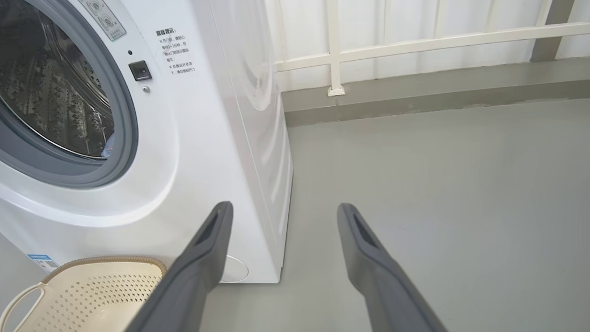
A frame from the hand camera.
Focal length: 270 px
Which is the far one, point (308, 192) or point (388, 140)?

point (388, 140)

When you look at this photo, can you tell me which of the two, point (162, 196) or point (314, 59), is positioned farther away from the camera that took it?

point (314, 59)

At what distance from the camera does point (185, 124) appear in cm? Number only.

31.8

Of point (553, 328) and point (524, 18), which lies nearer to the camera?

point (553, 328)

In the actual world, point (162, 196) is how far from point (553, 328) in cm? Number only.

63.9

